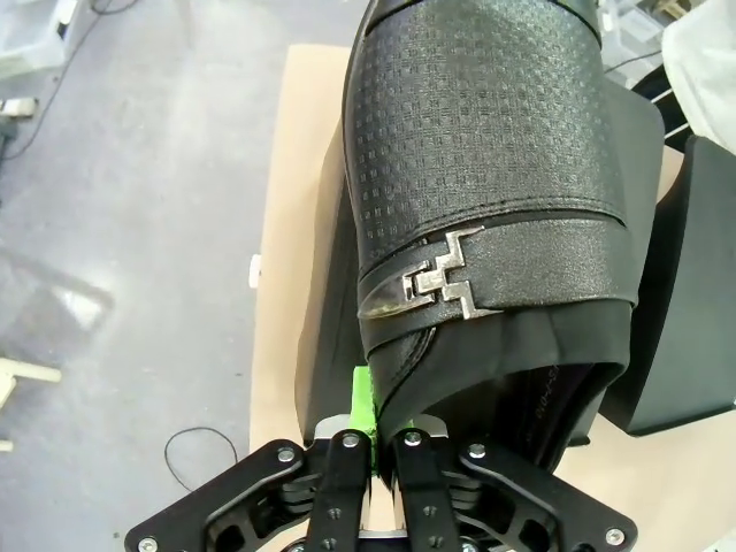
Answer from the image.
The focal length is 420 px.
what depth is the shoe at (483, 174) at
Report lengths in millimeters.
95 mm
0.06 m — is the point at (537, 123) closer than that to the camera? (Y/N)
N
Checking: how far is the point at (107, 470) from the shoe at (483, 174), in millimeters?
1387 mm
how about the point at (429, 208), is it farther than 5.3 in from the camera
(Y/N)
N
